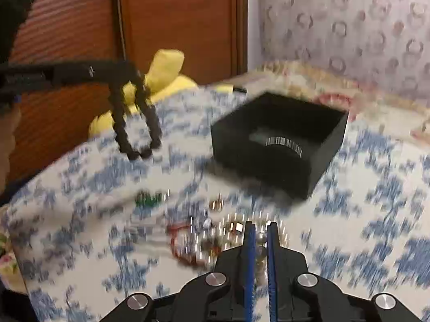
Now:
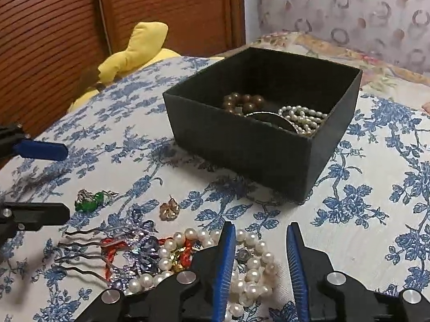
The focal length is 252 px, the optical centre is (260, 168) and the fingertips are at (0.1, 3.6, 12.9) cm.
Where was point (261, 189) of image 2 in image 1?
[278, 191]
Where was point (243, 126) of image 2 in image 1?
[263, 151]
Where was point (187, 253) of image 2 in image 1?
[234, 232]
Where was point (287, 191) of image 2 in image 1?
[296, 192]
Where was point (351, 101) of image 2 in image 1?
[339, 135]
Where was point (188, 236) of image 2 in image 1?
[233, 221]
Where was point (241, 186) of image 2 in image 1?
[264, 190]
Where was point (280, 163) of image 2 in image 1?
[289, 176]
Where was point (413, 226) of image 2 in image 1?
[380, 218]
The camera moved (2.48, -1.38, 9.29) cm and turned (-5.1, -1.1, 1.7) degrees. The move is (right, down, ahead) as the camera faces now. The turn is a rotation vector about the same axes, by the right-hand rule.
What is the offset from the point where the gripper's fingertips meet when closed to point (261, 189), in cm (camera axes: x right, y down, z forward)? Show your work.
In image 1: (278, 191)
Lens distortion: small
With the camera's turn undone = (278, 191) rotated by (5.1, 1.1, -1.7) degrees = (283, 168)
Parallax in x = 283 - 261 = 22 px
Pixels from centre = 283 - 260 = 23 px
Depth = (focal length * move right - pixels from centre * move ahead) / parallax = (252 * 2.48 - 23 * 9.29) / 22 = (624.96 - 213.67) / 22 = 411.29 / 22 = 18.7 cm
Right of the camera = (x - centre x) * depth / focal length = (261 - 260) * 18.7 / 252 = 0.1 cm
Down from the camera = (y - centre y) * depth / focal length = (189 - 168) * 18.7 / 252 = 1.6 cm
Offset = (right, down, depth) - fingertips = (0.1, 1.6, 18.7) - (0.1, 3.6, 12.9) = (0.0, -2.0, 5.8) cm
Between the fingers? no
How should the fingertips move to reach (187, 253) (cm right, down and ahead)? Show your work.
In image 1: (234, 232)
Lens distortion: too large to triangulate
Depth ~ 13.6 cm
Right of the camera ~ -4.3 cm
Down from the camera ~ 5.0 cm
Offset = (right, down, depth) - fingertips = (-4.3, 5.0, 13.6) - (0.1, 3.6, 12.9) = (-4.4, 1.4, 0.7) cm
Between the fingers? maybe
